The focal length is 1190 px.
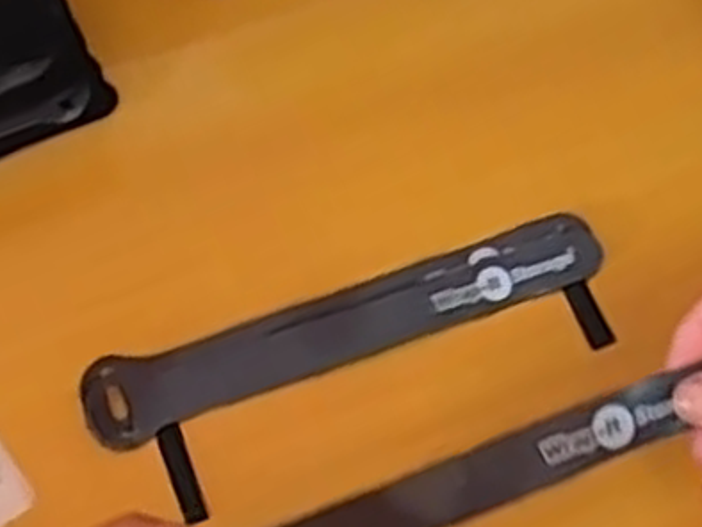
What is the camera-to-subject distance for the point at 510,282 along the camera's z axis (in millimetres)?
453

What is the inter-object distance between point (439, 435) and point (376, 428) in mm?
23

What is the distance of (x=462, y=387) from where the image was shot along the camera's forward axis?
1.463 feet

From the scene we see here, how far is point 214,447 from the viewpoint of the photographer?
43.6cm

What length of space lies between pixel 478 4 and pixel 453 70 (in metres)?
0.036

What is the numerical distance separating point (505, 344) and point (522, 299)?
0.72 inches

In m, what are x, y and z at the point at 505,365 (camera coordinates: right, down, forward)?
(0.058, 0.038, 0.448)

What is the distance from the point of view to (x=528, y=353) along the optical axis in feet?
1.470

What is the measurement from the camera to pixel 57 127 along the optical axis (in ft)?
1.589

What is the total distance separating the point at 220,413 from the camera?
1.442 feet

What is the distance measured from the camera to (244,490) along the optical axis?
43.1 centimetres

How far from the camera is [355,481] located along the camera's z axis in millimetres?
438

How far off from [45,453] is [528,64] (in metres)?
0.275

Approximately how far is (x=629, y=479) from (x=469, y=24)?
0.218 m

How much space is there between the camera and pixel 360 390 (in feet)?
1.463

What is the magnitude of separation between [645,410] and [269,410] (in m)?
0.141

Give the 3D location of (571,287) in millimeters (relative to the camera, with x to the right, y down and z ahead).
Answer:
(83, 9, 452)

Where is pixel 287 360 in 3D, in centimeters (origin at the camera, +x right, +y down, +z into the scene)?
(-2.4, 3.6, 44.8)
